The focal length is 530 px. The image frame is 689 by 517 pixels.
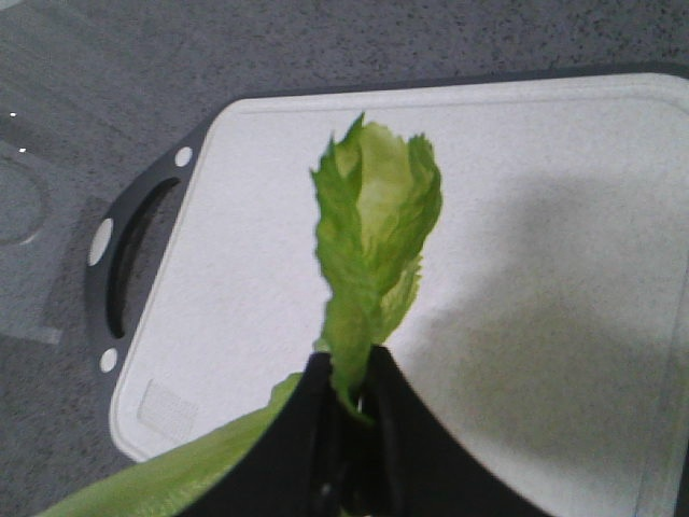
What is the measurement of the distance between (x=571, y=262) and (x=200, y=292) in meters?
0.209

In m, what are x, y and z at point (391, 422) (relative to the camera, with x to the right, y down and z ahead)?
(0.008, 0.027, 0.082)

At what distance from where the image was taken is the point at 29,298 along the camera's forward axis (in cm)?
44.5

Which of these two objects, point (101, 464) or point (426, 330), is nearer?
point (426, 330)

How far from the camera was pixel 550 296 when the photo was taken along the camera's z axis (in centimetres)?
19.9

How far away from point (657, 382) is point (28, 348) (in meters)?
0.428

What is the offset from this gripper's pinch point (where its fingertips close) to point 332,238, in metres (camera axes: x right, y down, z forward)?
(-0.005, -0.034, 0.002)

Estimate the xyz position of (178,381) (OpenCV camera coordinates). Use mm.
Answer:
(-93, 78, 305)

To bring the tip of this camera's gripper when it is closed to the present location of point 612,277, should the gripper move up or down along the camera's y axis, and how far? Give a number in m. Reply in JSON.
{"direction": "up", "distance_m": 0.021}

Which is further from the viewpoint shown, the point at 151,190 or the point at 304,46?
the point at 151,190

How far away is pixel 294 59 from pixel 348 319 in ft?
0.906

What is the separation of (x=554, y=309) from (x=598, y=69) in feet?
0.343

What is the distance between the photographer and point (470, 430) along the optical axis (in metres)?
0.201

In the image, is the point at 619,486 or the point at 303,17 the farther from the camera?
the point at 303,17

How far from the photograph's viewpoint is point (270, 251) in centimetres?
29.7

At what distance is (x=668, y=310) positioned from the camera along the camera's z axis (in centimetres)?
17.7

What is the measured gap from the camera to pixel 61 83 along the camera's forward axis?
0.550 metres

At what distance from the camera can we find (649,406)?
6.79 inches

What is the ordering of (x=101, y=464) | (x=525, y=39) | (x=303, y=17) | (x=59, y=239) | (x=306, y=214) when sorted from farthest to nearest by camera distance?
(x=59, y=239) > (x=303, y=17) > (x=101, y=464) > (x=306, y=214) > (x=525, y=39)

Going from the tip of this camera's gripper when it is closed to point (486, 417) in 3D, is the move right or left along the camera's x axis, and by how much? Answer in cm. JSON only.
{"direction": "right", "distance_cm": 5.1}

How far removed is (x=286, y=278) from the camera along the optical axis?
28.3 centimetres

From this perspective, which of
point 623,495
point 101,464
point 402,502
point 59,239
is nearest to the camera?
point 402,502

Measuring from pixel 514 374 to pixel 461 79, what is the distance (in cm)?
14.4

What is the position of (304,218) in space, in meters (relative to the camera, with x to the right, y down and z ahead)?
(-0.020, -0.015, 0.290)

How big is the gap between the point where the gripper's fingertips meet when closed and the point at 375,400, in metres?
0.027

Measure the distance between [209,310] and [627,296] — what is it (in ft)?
0.710

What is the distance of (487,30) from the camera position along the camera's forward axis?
268 mm
